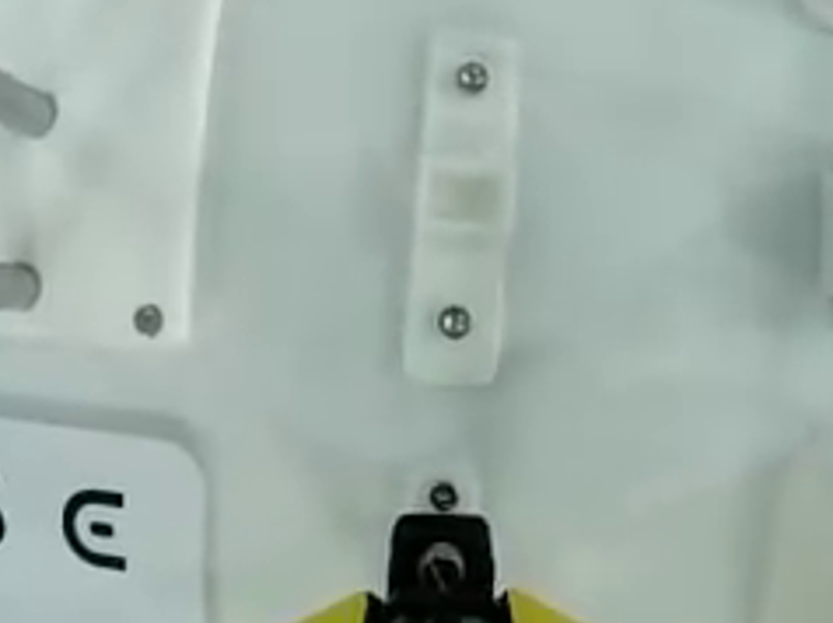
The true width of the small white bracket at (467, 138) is 16 mm.
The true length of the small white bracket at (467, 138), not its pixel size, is 59 mm.
